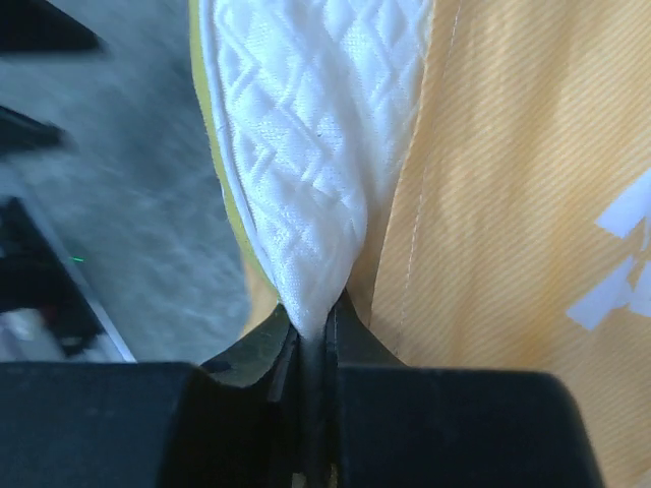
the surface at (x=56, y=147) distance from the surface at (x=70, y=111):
10.9 inches
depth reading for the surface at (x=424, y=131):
5.3 inches
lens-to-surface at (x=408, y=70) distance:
5.2 inches
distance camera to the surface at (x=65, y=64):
16.5 inches
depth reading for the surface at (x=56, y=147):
8.0 inches
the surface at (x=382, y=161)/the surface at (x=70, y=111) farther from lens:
the surface at (x=70, y=111)
